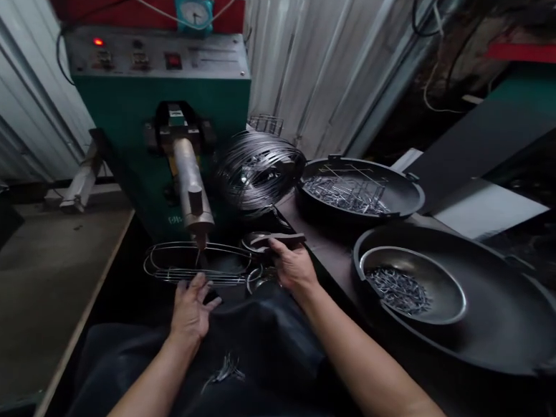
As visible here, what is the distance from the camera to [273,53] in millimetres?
951

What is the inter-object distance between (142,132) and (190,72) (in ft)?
0.660

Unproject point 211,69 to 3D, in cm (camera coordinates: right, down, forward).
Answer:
(-14.1, -39.5, 44.0)

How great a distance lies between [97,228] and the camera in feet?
3.892

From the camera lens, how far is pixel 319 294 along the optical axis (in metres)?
0.375

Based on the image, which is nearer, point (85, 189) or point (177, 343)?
point (177, 343)

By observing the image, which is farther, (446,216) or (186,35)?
(446,216)

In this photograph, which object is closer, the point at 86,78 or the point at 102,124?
the point at 86,78

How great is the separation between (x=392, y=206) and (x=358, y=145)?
43.33 inches

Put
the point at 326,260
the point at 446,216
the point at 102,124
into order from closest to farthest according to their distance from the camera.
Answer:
1. the point at 102,124
2. the point at 326,260
3. the point at 446,216

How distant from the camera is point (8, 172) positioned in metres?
0.972

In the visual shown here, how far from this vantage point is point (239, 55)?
455mm

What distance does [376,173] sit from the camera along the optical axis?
34.55 inches

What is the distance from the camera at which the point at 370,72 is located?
4.119 ft

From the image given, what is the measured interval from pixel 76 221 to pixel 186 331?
1.366 meters

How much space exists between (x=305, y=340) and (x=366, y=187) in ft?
2.304

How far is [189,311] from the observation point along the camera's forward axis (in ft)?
1.166

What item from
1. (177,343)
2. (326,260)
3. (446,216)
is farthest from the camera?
(446,216)

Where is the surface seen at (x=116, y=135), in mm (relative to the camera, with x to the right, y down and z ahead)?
(-371, -222, 459)

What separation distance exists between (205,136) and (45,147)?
1065 mm

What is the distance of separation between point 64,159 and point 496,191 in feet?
7.978

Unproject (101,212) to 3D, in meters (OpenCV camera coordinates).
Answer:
(-1.074, 0.034, 1.248)

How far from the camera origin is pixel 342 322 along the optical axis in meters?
0.359
